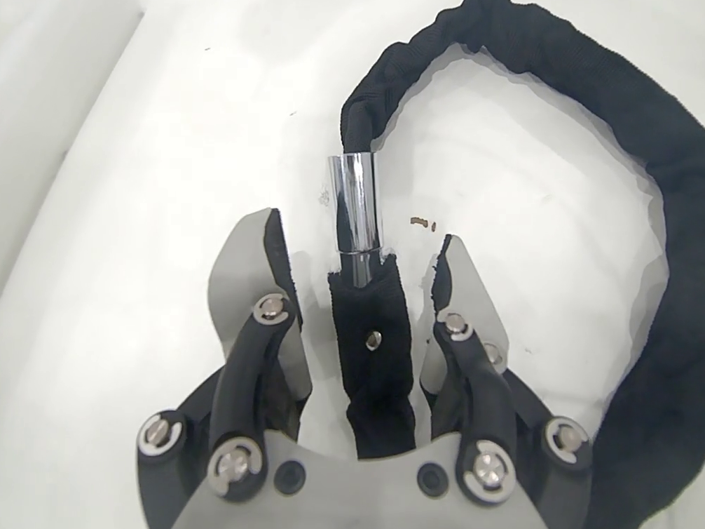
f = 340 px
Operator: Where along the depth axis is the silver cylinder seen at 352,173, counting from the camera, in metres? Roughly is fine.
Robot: 0.12
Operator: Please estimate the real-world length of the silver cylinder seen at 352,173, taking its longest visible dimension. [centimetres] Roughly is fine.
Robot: 5
